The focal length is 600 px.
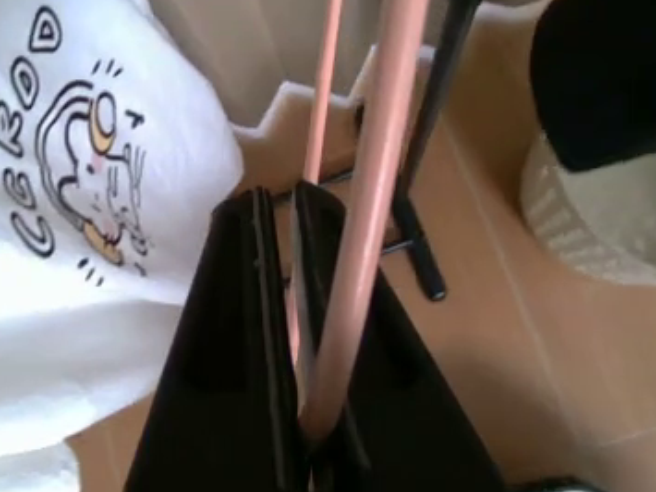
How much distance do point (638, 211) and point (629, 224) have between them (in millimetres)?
28

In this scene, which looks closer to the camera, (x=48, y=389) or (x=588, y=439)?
(x=48, y=389)

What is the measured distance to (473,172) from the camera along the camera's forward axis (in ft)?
3.886

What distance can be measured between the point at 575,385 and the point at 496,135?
0.468m

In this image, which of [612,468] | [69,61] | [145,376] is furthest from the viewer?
[612,468]

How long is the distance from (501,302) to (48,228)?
909mm

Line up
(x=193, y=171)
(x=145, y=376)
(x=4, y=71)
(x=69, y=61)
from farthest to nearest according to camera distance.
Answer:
(x=193, y=171) → (x=145, y=376) → (x=69, y=61) → (x=4, y=71)

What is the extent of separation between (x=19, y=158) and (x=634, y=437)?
1.081 m

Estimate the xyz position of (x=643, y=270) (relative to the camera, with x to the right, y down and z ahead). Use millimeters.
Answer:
(448, 35, 940)

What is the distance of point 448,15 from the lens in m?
0.481

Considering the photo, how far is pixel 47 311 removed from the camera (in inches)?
15.35

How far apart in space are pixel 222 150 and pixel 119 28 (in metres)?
0.301

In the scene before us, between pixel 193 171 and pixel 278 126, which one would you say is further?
pixel 278 126

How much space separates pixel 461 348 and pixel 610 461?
11.56 inches

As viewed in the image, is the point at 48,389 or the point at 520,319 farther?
the point at 520,319

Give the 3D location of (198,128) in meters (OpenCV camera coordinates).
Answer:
(-0.141, -0.129, 0.654)

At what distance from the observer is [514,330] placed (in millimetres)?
1132

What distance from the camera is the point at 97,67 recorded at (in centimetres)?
44.1

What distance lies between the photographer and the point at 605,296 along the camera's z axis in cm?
113.6

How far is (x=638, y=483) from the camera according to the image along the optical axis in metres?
1.081

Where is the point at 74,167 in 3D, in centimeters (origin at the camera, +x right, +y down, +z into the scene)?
(-19.4, -6.1, 44.4)

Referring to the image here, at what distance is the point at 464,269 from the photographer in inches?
45.42

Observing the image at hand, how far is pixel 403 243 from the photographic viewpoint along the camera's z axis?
1148 mm
